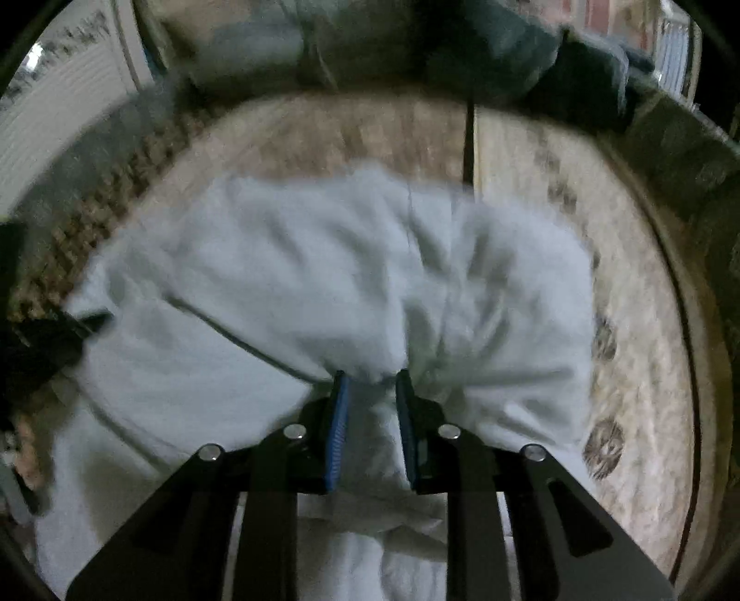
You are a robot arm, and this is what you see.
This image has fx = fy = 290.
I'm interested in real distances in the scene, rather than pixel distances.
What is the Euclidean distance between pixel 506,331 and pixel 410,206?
98 mm
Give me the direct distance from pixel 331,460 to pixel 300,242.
128 mm
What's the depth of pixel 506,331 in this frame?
136 mm
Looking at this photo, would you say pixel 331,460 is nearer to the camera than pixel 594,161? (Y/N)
Y
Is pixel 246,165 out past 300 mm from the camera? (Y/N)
Y
